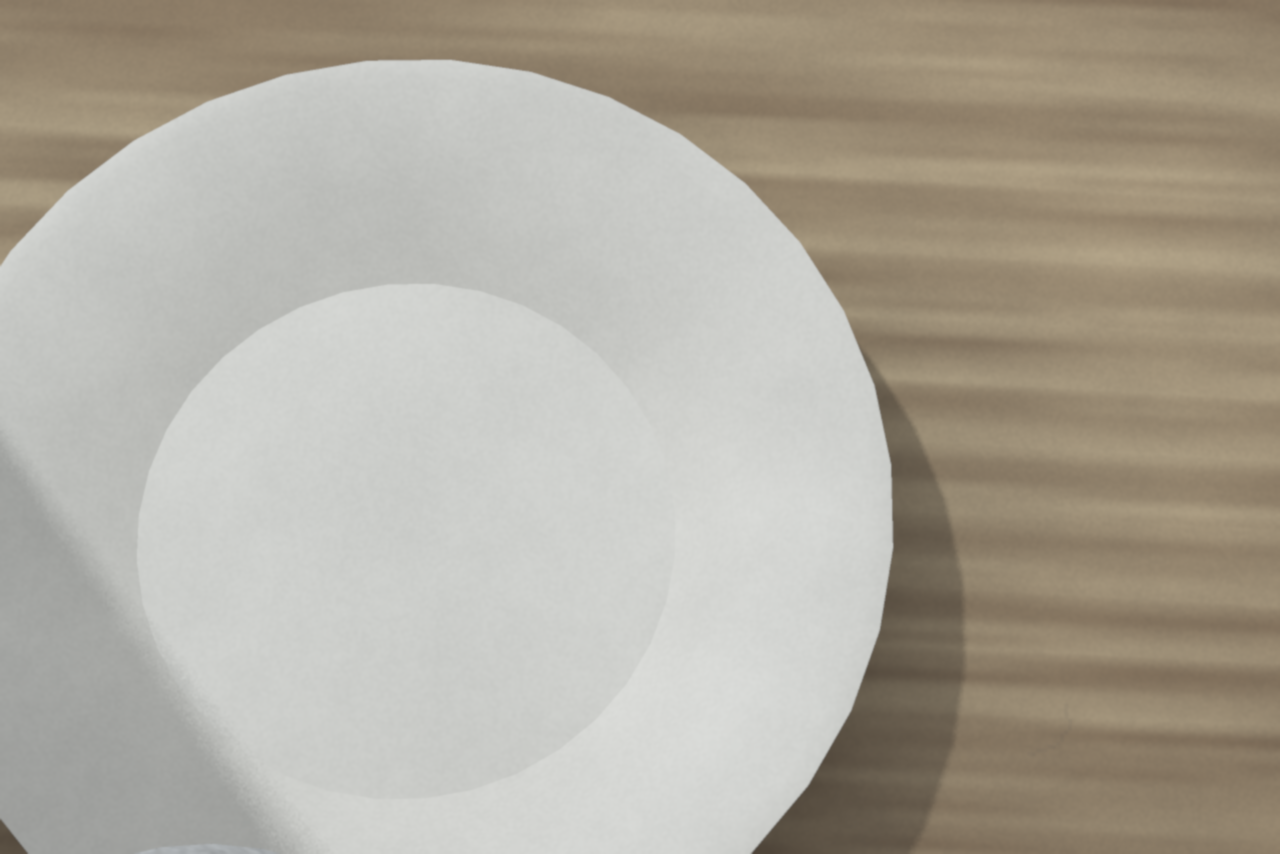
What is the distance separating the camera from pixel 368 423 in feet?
1.779

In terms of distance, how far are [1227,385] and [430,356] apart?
0.391ft

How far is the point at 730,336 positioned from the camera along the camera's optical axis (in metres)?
0.537

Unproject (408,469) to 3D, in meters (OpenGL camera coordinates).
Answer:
(-0.034, -0.006, -0.540)

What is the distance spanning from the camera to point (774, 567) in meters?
0.525

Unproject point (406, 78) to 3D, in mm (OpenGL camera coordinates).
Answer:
(-35, 52, -547)

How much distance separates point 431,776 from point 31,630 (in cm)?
6.1

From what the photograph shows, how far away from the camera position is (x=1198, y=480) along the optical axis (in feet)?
1.771

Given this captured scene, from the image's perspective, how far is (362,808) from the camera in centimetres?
52.2

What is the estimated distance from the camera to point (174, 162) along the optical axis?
1.787 ft

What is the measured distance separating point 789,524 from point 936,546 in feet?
0.082

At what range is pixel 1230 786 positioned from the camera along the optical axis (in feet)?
1.721

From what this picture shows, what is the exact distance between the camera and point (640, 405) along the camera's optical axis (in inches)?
21.33

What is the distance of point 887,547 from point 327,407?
0.286 feet

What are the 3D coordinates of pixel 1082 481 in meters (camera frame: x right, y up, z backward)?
(0.066, -0.008, -0.540)

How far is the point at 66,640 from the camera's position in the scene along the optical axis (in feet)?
1.726

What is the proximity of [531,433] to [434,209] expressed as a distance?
37 millimetres

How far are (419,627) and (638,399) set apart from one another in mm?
47
